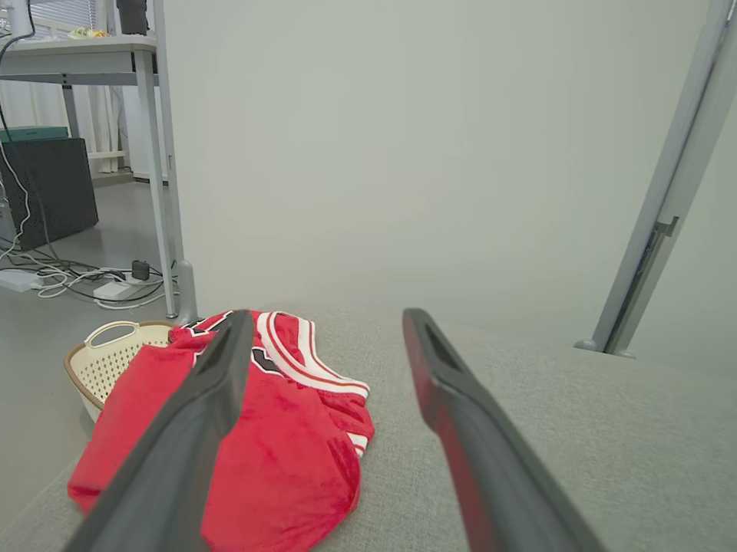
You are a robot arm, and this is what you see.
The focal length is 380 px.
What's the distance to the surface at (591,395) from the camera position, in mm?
around 382 mm
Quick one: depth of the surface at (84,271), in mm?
around 1426 mm
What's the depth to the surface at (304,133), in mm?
around 790 mm
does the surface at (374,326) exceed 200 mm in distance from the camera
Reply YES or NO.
YES
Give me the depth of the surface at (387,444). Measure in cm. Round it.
around 29 cm
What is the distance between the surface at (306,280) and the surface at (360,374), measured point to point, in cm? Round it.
around 56 cm
